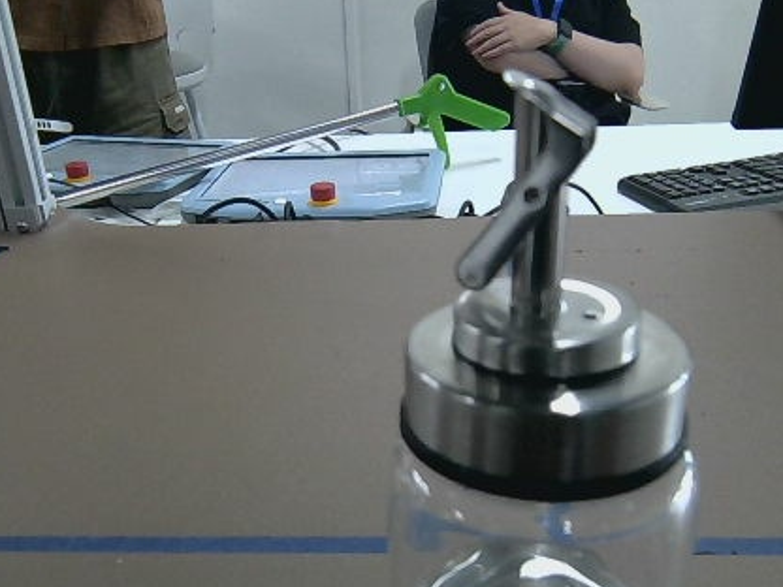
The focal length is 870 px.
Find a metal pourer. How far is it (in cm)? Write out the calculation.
Pixel: (546, 386)
Opposite edges: (458, 265), (686, 348)
Span in the image = √((686 - 458)² + (348 - 265)²) = 243 px
Actual span ≈ 4.3 cm
Depth = focal length × actual span / span in the image = 870 × 4.3 / 243 = 15.4 cm
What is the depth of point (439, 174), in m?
1.054
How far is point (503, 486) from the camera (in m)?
0.143
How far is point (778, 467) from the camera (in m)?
0.397
